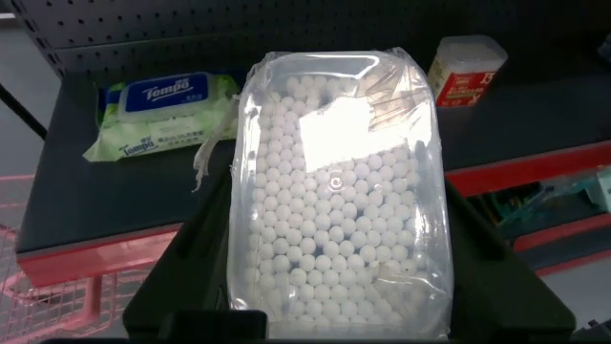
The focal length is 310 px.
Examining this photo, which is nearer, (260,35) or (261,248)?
(261,248)

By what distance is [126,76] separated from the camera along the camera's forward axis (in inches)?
19.55

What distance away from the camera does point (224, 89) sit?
396mm

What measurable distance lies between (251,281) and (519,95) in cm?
58.1

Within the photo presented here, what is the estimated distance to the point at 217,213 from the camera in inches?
3.99

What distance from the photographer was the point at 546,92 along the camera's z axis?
1.711ft

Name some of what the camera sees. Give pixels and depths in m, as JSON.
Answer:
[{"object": "swab box", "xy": [333, 191], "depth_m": 0.100}]

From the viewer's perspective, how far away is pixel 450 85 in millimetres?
444

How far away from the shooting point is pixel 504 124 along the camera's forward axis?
0.47 metres

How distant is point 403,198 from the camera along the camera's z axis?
0.10 meters

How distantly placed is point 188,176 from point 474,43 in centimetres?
43.4

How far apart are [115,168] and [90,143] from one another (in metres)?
0.06

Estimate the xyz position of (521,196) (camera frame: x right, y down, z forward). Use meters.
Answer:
(0.529, 0.046, 0.763)

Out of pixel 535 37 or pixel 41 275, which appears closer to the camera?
pixel 41 275

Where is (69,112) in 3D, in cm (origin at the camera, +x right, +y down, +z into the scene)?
(-33.1, -9.2, 44.0)

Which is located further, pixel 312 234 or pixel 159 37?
pixel 159 37

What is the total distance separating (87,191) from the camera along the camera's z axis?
361 millimetres

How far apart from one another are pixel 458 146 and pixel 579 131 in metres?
0.20
